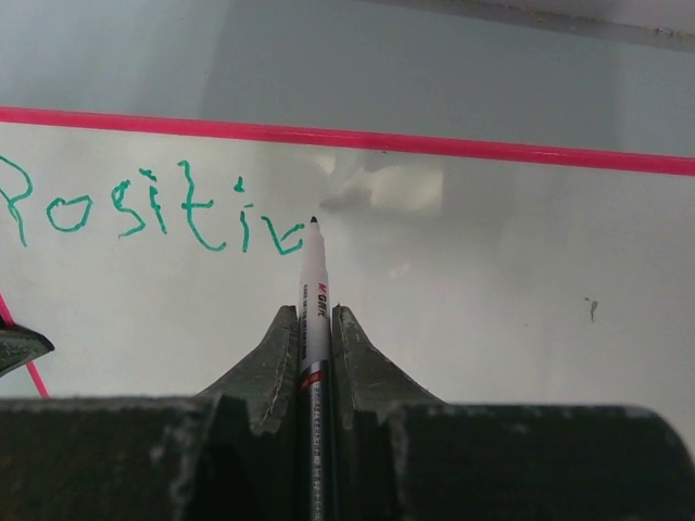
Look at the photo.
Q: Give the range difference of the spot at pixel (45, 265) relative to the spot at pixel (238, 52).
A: -0.233 m
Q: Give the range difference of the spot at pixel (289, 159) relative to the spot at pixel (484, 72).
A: -0.262 m
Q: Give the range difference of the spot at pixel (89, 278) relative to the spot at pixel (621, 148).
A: -0.193 m
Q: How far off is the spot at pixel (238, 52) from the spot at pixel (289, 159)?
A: 0.337 m
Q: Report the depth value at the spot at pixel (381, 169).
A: 0.189 m
